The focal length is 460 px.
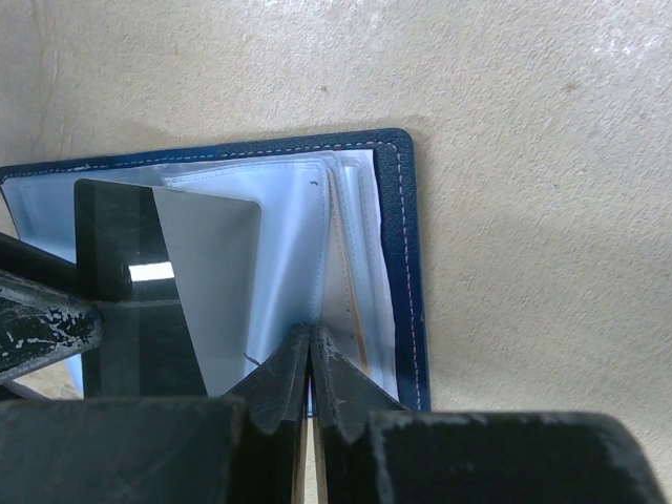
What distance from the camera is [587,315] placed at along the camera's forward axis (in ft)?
0.425

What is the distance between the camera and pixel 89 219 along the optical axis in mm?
149

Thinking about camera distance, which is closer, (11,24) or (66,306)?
(66,306)

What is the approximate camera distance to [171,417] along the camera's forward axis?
0.032 meters

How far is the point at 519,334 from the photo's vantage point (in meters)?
0.137

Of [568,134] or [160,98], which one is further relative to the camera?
[160,98]

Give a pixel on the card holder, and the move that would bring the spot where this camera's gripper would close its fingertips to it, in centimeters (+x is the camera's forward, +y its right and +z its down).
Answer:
(402, 264), offset (-1.4, 2.8, -2.5)

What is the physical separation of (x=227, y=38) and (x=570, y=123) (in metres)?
0.094

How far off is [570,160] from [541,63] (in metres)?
0.025

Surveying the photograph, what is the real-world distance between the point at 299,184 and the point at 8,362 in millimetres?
93

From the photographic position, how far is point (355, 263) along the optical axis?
0.447 ft

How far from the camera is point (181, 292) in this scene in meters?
0.147

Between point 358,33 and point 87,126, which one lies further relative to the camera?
point 87,126

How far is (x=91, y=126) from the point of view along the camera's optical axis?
0.503 feet

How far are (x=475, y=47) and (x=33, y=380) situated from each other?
0.808ft

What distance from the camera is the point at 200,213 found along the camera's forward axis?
0.142 m

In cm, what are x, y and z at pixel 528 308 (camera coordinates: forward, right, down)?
(13.3, 5.5, 1.6)

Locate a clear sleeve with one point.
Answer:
(288, 264)

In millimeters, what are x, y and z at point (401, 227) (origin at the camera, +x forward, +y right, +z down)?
(130, 18, -7)
